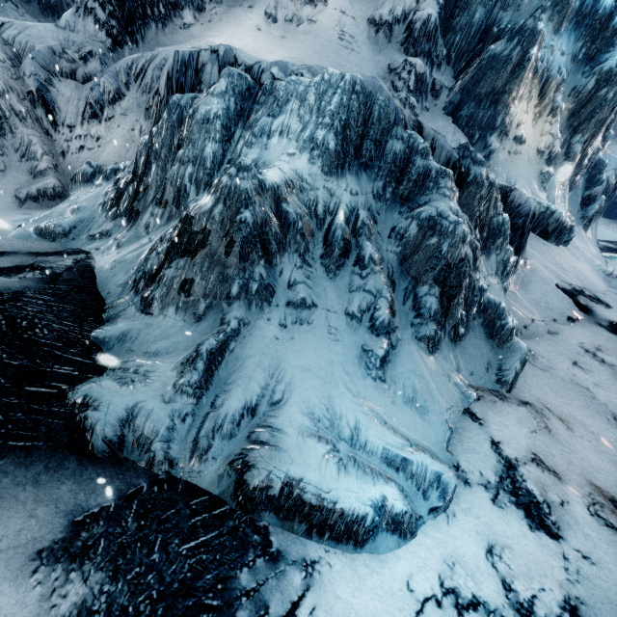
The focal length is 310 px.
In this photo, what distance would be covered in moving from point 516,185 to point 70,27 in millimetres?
19541

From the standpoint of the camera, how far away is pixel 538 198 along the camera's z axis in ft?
48.4

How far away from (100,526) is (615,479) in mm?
8412

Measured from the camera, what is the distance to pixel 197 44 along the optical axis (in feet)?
38.3

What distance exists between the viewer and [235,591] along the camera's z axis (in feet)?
10.7

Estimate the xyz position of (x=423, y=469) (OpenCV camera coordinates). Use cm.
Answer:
(176, 247, 471)

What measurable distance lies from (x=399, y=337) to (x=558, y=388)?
4924mm

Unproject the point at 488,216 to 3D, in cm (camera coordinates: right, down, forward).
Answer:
(529, -271, 907)

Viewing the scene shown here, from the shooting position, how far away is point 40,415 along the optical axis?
4.05 meters

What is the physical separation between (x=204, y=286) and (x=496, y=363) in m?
6.74

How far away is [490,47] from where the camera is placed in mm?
15289

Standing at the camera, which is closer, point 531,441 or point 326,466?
point 326,466

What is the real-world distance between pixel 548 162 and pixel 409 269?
1607 centimetres

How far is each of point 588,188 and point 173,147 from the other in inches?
931

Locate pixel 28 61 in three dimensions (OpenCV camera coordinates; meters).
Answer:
(-8.61, -7.60, 9.48)

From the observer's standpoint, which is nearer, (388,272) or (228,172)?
(228,172)

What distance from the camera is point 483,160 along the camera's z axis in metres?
8.48

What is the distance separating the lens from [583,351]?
30.8 feet

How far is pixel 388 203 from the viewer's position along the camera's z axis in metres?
7.27

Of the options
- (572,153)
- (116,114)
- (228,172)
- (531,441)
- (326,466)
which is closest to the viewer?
(326,466)

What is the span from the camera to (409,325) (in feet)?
21.3

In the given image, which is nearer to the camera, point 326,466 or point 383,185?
point 326,466

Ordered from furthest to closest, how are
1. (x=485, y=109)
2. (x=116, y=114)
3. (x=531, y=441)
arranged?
1. (x=485, y=109)
2. (x=116, y=114)
3. (x=531, y=441)
